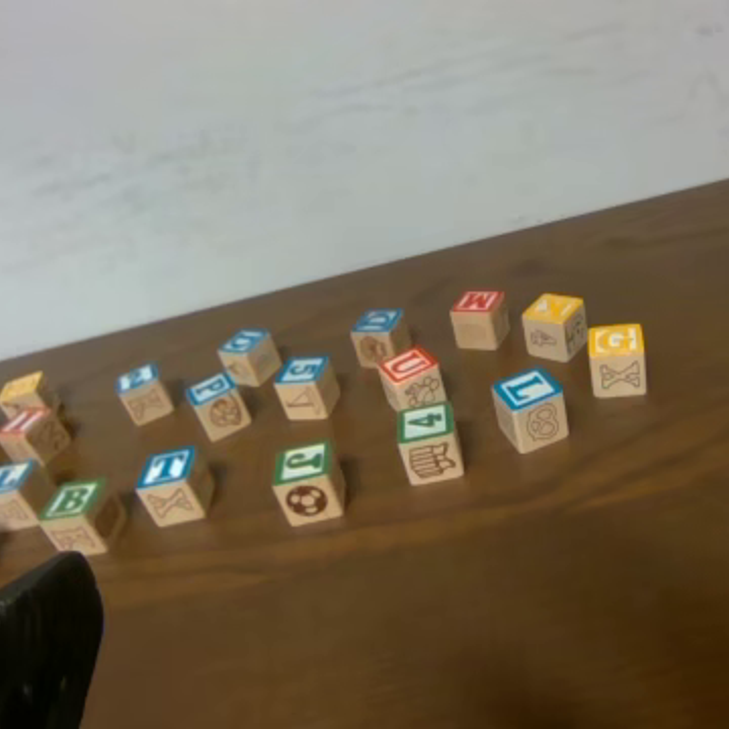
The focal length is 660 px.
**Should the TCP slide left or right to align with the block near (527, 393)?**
right

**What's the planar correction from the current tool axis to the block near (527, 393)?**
right: 5.8 centimetres / down: 9.0 centimetres

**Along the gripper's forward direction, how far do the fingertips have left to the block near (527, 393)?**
24.1 centimetres

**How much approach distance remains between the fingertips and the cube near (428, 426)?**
23.1 centimetres

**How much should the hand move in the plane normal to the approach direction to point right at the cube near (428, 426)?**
right: 0.6 centimetres / down: 10.4 centimetres

